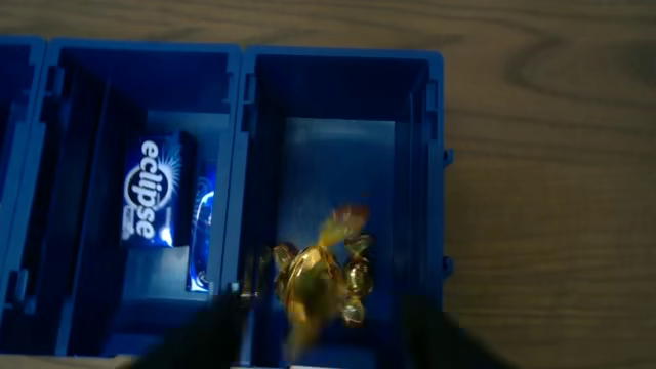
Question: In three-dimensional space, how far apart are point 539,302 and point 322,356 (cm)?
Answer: Roughly 15.2cm in a straight line.

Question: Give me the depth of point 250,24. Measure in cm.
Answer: It's about 25.8cm away.

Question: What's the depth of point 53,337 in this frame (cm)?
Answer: It's 17.7cm away.

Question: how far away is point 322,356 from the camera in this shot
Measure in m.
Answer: The depth is 0.193m.

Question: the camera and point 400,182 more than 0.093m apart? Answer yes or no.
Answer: Yes

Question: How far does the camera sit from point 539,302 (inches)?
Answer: That's 8.9in.

